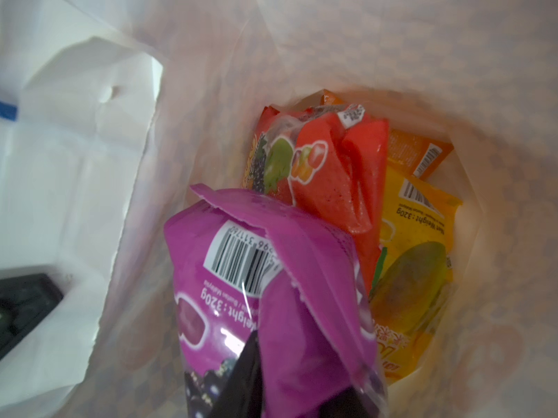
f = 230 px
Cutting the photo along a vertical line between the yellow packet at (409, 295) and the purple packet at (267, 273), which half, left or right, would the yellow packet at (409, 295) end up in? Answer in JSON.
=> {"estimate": "right"}
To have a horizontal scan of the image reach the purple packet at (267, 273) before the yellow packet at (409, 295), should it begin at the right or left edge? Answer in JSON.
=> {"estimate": "left"}
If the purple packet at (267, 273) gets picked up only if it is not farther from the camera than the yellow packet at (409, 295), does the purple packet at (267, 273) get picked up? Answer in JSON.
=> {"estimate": "yes"}
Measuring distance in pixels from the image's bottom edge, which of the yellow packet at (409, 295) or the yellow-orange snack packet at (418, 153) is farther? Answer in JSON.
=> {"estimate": "the yellow-orange snack packet"}
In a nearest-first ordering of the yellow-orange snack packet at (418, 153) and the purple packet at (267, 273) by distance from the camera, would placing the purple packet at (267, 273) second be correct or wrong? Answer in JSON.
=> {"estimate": "wrong"}
